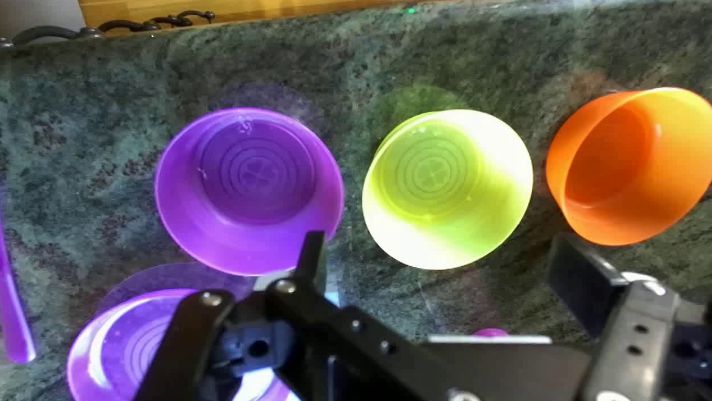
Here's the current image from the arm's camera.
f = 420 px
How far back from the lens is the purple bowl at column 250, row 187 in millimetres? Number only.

314

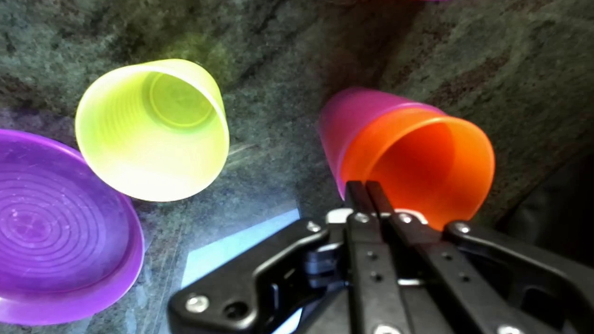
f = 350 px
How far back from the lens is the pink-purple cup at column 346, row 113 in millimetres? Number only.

225

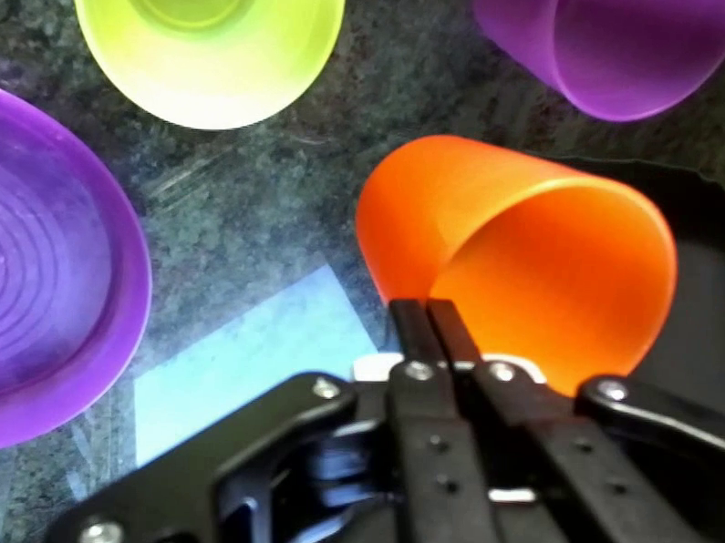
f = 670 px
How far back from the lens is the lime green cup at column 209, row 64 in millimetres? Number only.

250

